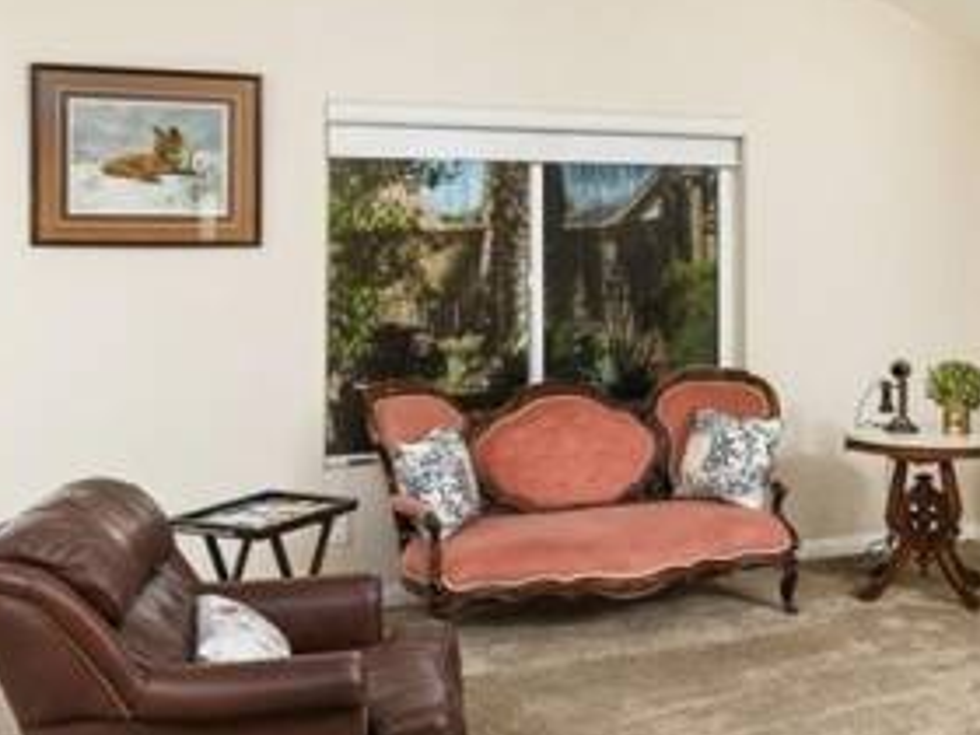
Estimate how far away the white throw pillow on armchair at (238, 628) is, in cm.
330.1
